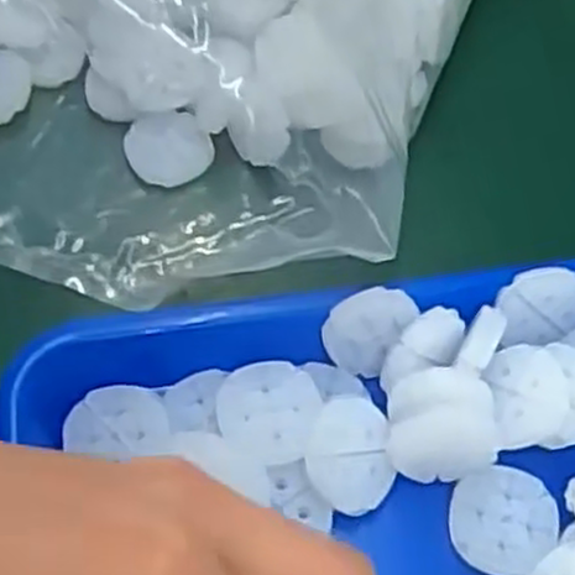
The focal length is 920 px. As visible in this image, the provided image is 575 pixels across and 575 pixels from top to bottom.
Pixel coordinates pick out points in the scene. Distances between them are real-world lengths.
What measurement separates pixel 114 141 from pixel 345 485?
0.605 feet

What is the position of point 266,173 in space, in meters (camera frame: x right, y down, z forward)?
(-0.009, -0.048, 0.386)

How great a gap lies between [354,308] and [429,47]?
0.480 feet

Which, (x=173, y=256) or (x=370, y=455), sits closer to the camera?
(x=370, y=455)

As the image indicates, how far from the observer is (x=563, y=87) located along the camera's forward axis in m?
0.553

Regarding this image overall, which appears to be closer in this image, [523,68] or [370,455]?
[370,455]

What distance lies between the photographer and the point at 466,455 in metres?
0.314

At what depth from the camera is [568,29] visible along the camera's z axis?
0.509 meters

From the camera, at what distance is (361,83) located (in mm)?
387

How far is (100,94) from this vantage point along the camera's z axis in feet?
1.328

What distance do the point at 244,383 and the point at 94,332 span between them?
0.055m

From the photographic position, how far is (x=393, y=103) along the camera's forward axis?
38.7cm

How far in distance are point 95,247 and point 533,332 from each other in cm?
17.3

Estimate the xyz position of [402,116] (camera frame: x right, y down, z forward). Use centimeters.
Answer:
(4.9, -7.3, 38.8)

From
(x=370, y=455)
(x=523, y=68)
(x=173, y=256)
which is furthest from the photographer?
(x=523, y=68)

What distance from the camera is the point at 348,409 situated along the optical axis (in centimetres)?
30.9

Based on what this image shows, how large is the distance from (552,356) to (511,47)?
0.258 meters

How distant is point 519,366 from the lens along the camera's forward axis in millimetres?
326

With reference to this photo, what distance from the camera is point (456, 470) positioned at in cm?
31.7

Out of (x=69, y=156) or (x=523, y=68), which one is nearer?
(x=69, y=156)

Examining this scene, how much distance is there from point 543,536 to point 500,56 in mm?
311

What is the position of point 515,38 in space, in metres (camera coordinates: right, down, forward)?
(0.130, -0.142, 0.517)

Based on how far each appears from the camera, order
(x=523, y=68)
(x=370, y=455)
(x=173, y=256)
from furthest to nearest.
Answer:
(x=523, y=68)
(x=173, y=256)
(x=370, y=455)
